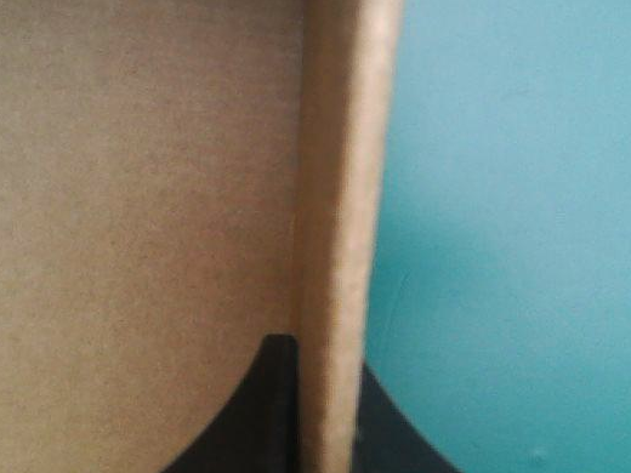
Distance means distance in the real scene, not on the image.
the spot at pixel (61, 404)–the spot at pixel (624, 220) distance:
15.8 cm
distance from camera to the spot at pixel (538, 228):
16.2 cm
lens-to-spot at pixel (425, 220) distance:
16.2 cm
the spot at pixel (61, 404) camera range:
16.2 cm
range to the spot at pixel (534, 357):
16.8 cm
depth of the spot at pixel (60, 221):
14.9 cm
the spot at pixel (425, 220) to the spot at pixel (60, 221) dist:
9.4 cm
